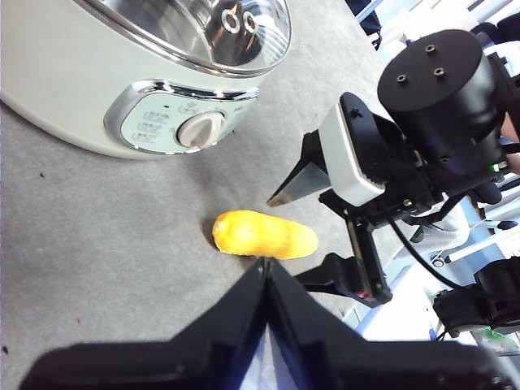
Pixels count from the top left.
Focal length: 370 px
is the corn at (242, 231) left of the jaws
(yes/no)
Yes.
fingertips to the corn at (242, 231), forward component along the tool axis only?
18.8cm.
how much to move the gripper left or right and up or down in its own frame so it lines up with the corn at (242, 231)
Left 2.1cm / down 7.7cm.
